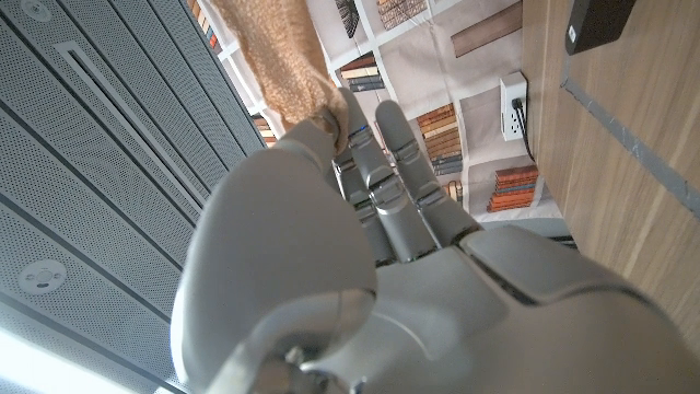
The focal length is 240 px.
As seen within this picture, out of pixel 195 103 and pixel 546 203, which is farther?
pixel 195 103

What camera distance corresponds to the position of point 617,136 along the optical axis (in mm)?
277

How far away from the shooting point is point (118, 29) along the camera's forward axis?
3.788ft

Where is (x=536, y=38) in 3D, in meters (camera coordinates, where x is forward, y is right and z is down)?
(0.486, 0.384, -0.302)

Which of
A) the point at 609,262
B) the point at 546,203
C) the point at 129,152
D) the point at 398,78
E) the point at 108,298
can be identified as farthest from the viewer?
the point at 129,152

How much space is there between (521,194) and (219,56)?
1.053 meters

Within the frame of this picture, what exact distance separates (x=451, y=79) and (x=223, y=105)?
146.2cm

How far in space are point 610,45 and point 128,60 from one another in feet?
5.506

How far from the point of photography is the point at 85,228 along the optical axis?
38.66 inches

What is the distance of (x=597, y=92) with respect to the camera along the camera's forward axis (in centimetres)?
30.4

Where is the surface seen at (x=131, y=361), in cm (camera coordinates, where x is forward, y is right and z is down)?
(103.7, -90.5, 61.9)

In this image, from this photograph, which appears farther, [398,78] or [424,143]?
[424,143]

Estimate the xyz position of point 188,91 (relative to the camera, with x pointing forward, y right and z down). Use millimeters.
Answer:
(1408, -901, -596)

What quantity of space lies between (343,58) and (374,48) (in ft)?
0.301

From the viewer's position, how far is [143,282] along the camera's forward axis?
111.9 centimetres

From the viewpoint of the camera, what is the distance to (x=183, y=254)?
4.214ft

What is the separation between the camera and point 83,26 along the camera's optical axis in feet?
3.435

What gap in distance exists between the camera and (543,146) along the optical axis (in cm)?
52.4

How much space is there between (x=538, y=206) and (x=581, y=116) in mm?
518

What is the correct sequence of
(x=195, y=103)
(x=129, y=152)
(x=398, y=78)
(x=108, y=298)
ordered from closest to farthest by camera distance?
1. (x=398, y=78)
2. (x=108, y=298)
3. (x=129, y=152)
4. (x=195, y=103)

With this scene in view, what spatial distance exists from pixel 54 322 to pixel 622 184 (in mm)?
1541

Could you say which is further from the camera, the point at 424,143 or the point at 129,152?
the point at 129,152

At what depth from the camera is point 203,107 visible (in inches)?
58.25
